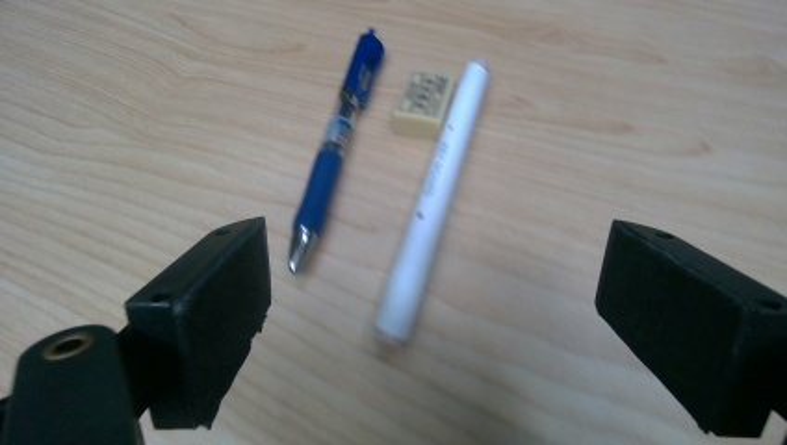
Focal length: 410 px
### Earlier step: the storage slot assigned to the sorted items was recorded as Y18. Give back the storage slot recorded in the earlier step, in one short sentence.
The recorded storage slot was Y18.

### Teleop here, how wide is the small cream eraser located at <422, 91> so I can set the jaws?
2cm

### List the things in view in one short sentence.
A blue pen, a slim white stick-like object and a small cream block lie on a wooden surface between black gripper fingers.

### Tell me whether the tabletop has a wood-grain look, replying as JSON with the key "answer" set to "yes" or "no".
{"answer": "yes"}

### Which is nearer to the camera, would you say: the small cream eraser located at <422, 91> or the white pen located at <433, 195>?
The white pen

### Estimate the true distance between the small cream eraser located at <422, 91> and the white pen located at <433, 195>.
6cm

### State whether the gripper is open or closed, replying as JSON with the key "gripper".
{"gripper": "open"}

